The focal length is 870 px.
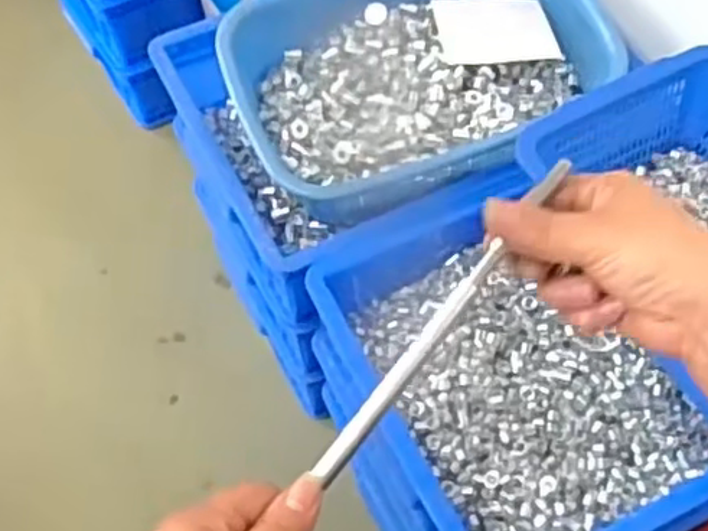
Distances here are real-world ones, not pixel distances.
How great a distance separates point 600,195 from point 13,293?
872mm

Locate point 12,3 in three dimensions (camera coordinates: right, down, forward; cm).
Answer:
(-50.4, -38.7, 135.7)

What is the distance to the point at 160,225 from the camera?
1144mm

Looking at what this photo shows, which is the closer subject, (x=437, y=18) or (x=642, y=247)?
(x=642, y=247)

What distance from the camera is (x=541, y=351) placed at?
71.7 cm

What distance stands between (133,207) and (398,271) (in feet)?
1.705

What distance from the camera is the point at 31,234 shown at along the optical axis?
116.7 centimetres

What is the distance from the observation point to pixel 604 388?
0.690 meters

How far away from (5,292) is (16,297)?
19mm

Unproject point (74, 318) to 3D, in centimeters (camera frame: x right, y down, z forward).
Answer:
(-33.5, 6.5, 107.6)

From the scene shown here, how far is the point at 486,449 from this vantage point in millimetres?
671

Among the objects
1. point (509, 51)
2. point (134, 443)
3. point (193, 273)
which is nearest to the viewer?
point (509, 51)

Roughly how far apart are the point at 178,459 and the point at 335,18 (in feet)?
1.629

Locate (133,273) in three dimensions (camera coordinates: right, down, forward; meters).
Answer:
(-0.273, 0.011, 1.110)

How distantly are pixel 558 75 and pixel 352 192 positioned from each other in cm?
24.5

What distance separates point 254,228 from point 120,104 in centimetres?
55.8

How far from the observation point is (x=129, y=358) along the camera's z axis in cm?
103.0

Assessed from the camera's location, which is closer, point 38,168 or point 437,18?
point 437,18

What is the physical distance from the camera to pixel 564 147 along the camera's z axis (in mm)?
683

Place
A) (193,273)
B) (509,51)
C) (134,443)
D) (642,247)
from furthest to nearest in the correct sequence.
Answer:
1. (193,273)
2. (134,443)
3. (509,51)
4. (642,247)

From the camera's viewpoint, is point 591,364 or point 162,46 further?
point 162,46

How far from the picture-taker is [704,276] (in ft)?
1.226

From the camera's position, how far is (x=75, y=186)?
1.188 m
